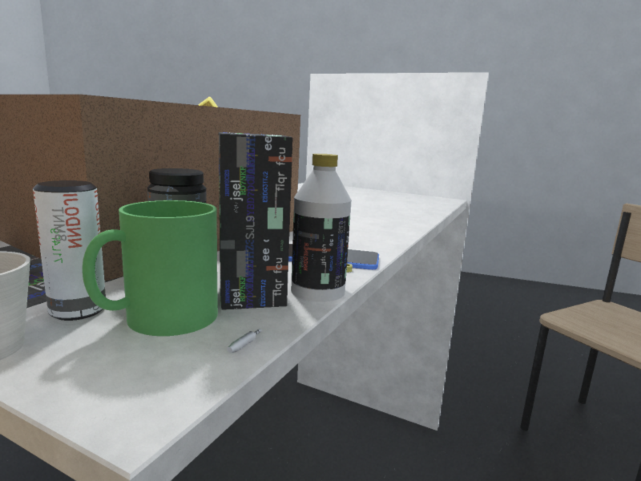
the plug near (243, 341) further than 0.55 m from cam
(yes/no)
no
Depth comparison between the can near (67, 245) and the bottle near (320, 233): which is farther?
The bottle is further away.
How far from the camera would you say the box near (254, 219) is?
Around 0.448 m.
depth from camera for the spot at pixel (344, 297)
Its depth is about 0.520 m.
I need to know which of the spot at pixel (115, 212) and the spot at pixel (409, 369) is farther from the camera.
The spot at pixel (409, 369).
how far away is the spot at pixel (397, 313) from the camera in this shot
1.553 m from the camera.
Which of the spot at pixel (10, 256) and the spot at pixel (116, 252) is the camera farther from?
The spot at pixel (116, 252) is the farther one.
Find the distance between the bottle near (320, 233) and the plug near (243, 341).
Straight line: 0.154 m.
